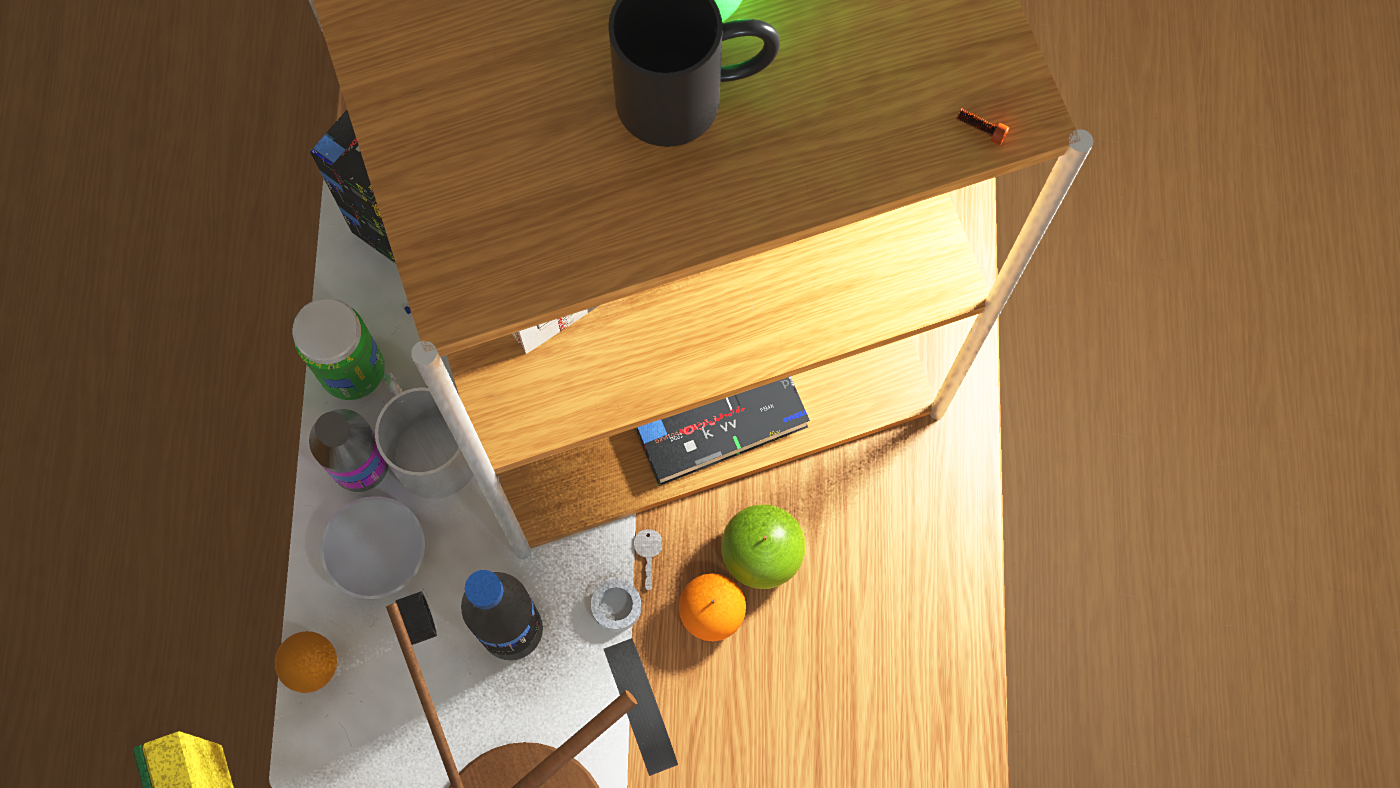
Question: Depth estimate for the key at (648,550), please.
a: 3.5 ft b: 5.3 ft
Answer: b

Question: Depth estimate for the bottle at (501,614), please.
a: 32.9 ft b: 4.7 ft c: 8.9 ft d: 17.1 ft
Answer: b

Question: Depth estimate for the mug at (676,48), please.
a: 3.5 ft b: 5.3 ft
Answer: a

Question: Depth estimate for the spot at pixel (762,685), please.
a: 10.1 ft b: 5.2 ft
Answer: b

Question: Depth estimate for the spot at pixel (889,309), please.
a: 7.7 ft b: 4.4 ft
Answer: b

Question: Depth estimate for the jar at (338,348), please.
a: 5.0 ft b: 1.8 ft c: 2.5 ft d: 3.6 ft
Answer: a

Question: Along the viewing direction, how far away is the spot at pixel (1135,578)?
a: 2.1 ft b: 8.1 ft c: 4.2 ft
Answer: b

